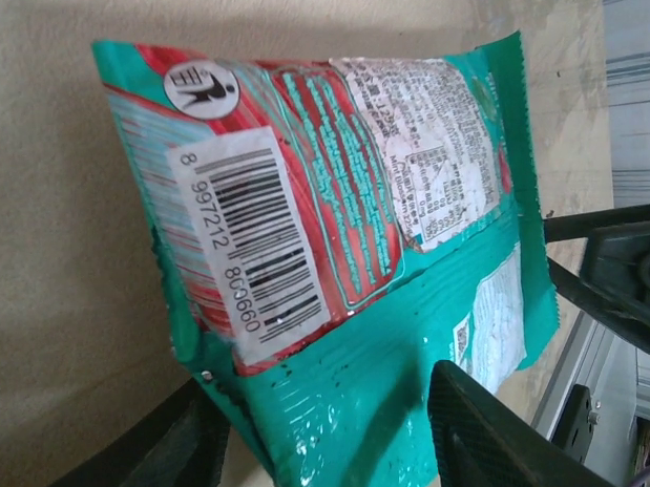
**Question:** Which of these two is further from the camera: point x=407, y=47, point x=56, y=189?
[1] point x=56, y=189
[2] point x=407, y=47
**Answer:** 2

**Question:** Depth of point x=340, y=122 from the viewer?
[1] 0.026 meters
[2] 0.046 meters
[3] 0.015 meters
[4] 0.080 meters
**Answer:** 4

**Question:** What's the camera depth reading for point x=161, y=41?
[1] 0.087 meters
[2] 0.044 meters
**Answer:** 1

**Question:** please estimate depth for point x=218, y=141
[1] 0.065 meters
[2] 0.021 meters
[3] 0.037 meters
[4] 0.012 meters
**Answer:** 1

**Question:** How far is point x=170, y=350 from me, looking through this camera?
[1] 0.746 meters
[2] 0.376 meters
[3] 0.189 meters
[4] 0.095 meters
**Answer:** 4

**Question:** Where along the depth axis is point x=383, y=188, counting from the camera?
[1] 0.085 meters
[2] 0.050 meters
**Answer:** 1

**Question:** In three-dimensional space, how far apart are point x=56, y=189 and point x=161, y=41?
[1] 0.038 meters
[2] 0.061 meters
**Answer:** 1

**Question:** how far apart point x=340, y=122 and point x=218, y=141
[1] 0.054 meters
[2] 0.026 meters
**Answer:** 2

